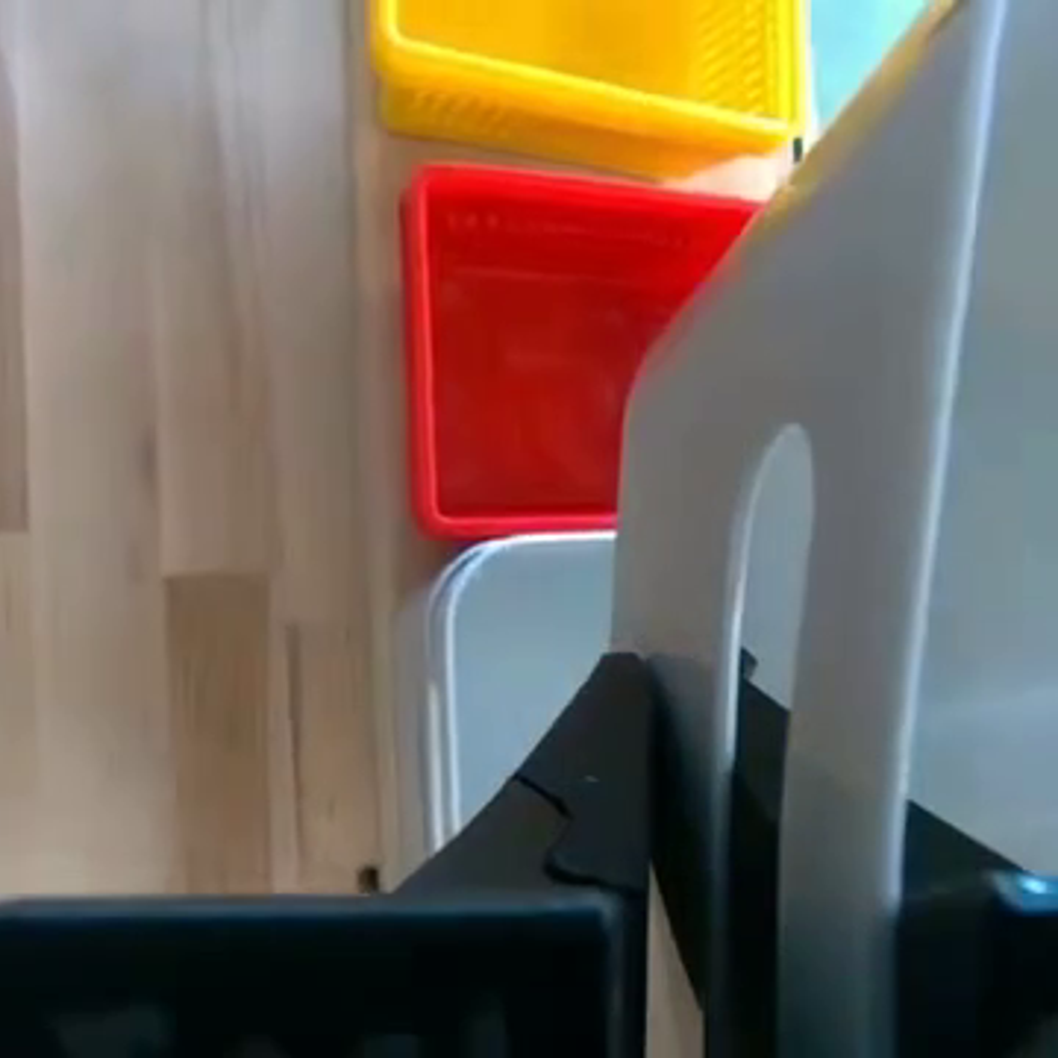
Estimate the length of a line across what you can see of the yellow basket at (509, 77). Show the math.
Real span ≈ 17.7 cm
Edge pixels: (383, 88), (803, 88)
Span in the image = 803 - 383 = 420 px
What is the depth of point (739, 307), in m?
0.094
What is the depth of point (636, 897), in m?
0.059
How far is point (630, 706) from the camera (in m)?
0.090
